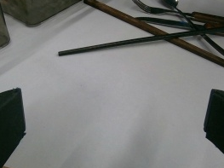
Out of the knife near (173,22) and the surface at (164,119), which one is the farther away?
Farther: the knife near (173,22)

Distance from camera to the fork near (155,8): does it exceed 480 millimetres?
no

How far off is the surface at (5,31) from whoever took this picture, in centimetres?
18.5 centimetres.

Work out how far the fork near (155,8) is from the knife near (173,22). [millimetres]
Roughly 38 millimetres.

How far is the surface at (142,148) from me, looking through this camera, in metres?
I'd estimate 0.148 metres.

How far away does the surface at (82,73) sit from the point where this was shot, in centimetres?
Maybe 18.7 centimetres.

